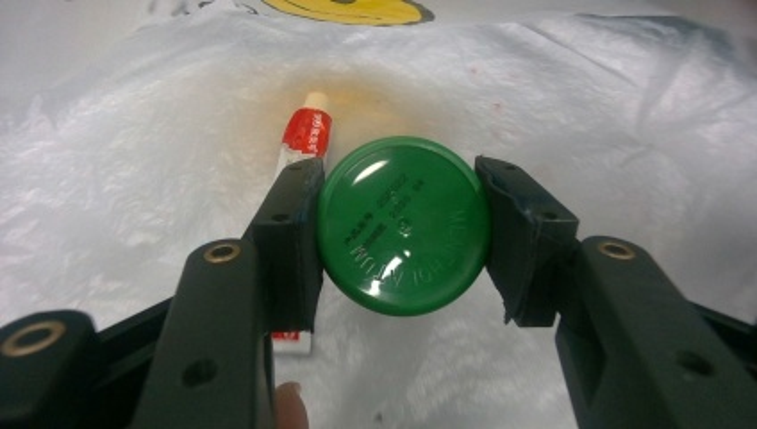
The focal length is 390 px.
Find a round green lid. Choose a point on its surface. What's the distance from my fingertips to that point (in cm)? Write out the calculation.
Where the fingertips would meet: at (396, 198), depth ≈ 10.8 cm
Round green lid: at (404, 222), depth ≈ 8.2 cm
Ahead = object depth − fingertip depth = 8.2 − 10.8 = -2.6 cm
Right of the fingertips ≈ 0.1 cm
Down from the fingertips ≈ 0.6 cm
Total distance = √(ahead² + right² + down²) = √((-2.6)² + 0.1² + 0.6²) = 2.7 cm
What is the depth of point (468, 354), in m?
0.141
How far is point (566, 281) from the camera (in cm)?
7.0
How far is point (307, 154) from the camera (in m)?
0.180
